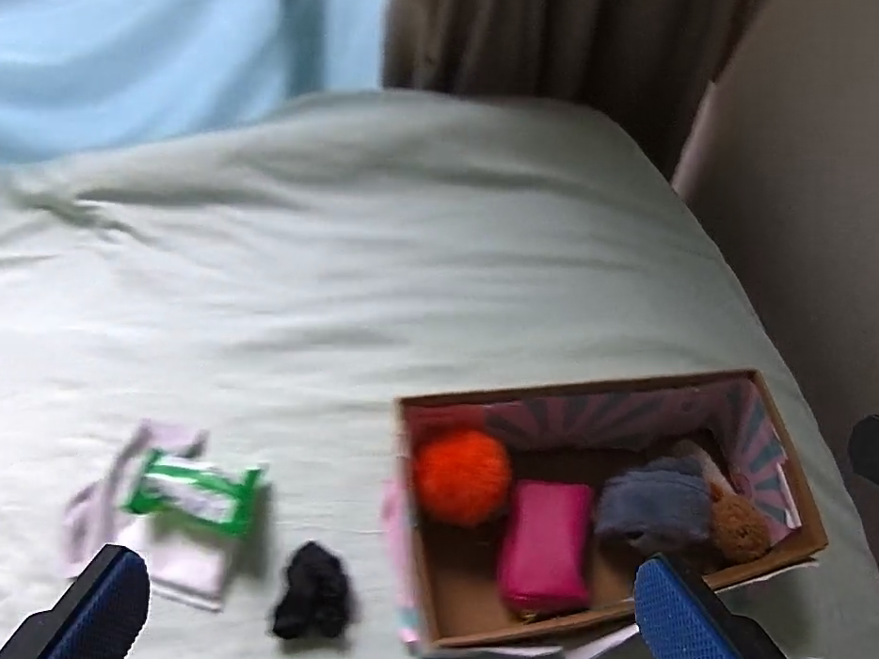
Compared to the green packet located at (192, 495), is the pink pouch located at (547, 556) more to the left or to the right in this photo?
Right
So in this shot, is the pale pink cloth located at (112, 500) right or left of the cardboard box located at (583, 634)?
Left
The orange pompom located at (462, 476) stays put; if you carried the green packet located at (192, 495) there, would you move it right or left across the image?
Right
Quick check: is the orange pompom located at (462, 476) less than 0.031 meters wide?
Nope
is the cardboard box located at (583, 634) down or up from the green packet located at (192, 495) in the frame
Down
